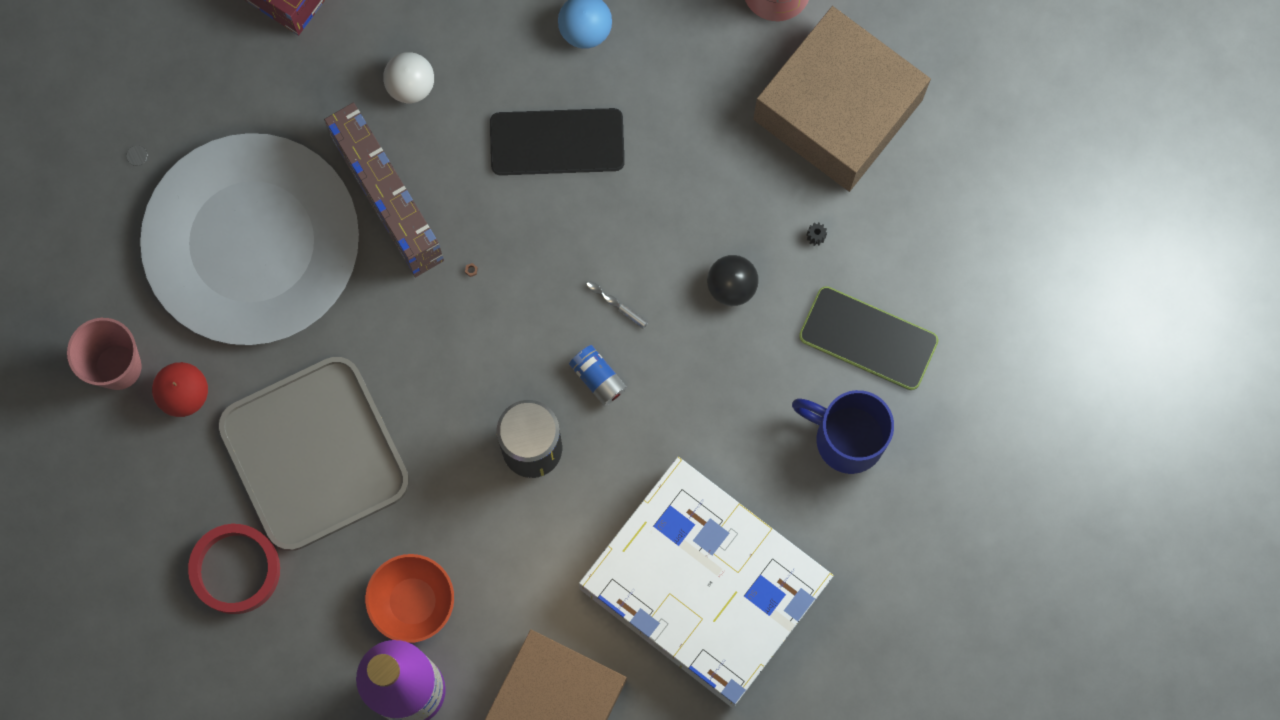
Q1. The plate at pixel column 249, row 239 is how far from the camera?
A. 2.74 meters
B. 0.67 meters
C. 1.36 meters
D. 0.33 meters
A1. A.

Q2. Checking: how far is the point at column 159, row 246 from my camera right now?
A. 2.73 meters
B. 0.63 meters
C. 1.31 meters
D. 5.67 meters
A2. A.

Q3. Let me know the depth of the point at column 383, row 177.
A. 4.05 meters
B. 2.67 meters
A3. B.

Q4. If I'm looking through this camera, how far away is the point at column 722, row 541?
A. 2.62 meters
B. 0.91 meters
C. 0.54 meters
D. 1.54 meters
A4. A.

Q5. How far into the scene is the ball at pixel column 584, row 22, counting from the camera?
A. 1.37 meters
B. 2.74 meters
A5. B.

Q6. How far does the camera sit from the point at column 385, row 196?
A. 2.67 meters
B. 4.60 meters
A6. A.

